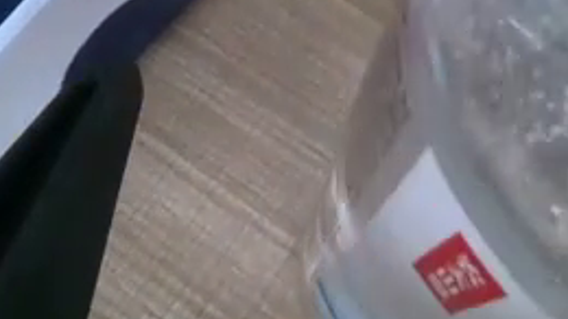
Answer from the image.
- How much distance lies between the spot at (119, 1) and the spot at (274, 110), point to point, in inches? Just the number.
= 2.2
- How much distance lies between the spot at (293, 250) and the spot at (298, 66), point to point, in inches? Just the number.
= 2.2
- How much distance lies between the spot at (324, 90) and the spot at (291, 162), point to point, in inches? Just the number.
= 1.0
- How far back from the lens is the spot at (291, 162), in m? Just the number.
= 0.211
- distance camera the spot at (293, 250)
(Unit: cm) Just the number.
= 20.3
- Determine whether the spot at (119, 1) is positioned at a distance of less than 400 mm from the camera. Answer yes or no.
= Yes
